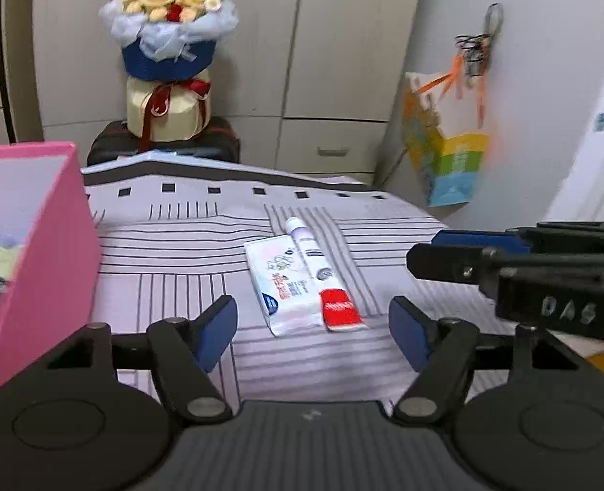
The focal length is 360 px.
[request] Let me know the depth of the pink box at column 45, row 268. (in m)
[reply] That's 0.165 metres.
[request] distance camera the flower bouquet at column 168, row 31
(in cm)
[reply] The depth is 51.8 centimetres.
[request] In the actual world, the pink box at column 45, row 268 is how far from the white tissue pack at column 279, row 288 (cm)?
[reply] 16.9 centimetres or so.
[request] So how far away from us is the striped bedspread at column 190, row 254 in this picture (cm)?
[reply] That's 32.3 centimetres.
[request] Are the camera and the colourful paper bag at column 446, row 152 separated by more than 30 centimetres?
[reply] yes
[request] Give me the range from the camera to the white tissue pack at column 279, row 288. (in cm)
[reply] Depth: 27.6 centimetres.
